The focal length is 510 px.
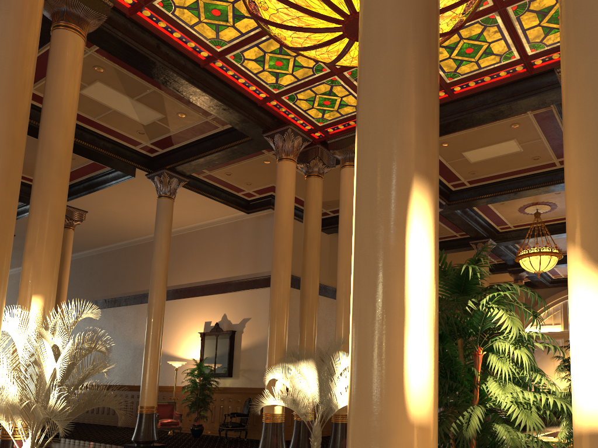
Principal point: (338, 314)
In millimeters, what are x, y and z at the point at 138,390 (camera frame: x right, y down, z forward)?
(-6392, 2440, 16243)

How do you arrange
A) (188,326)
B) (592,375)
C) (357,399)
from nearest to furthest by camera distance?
1. (592,375)
2. (357,399)
3. (188,326)

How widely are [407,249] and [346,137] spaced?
25.6 ft

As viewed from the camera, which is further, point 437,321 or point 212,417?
point 212,417

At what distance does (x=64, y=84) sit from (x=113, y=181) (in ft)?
20.9

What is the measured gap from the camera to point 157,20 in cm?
679

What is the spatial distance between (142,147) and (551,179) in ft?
29.0

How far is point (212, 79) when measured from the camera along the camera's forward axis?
798 cm

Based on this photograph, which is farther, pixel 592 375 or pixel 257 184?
pixel 257 184

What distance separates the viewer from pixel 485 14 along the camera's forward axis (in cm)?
652

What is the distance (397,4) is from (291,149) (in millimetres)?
7236

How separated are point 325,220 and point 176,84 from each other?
286 inches

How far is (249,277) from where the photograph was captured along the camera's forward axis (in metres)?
14.2

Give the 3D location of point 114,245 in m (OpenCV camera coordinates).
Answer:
(-8.08, -2.46, 18.18)

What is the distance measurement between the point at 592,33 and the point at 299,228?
12659 millimetres

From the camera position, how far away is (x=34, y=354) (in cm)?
451

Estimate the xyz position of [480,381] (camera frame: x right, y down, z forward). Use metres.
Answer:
(0.68, 0.32, 2.43)

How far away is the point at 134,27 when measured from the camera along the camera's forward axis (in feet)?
22.5

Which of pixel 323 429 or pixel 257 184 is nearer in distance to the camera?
pixel 257 184

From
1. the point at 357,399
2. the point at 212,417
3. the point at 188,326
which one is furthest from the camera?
the point at 188,326

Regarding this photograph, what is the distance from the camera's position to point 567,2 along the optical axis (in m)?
1.71

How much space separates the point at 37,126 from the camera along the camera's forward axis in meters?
9.11

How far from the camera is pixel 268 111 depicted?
888cm
